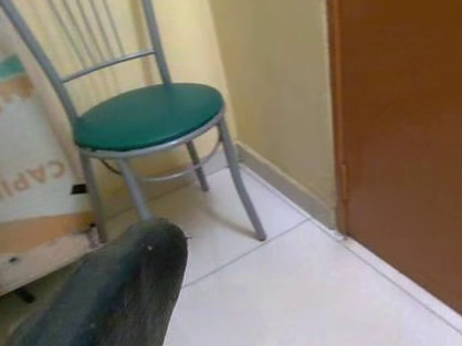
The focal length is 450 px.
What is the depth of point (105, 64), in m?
1.091
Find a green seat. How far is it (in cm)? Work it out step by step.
Position in the image: (147, 116)
Endpoints: (75, 132), (223, 100)
Span in the image = √((223 − 75)² + (132 − 100)²) = 151 px
Real span ≈ 32.7 cm
Depth = focal length × real span / span in the image = 450 × 32.7 / 151 = 97.5 cm
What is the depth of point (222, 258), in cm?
119.6
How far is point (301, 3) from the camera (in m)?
0.948
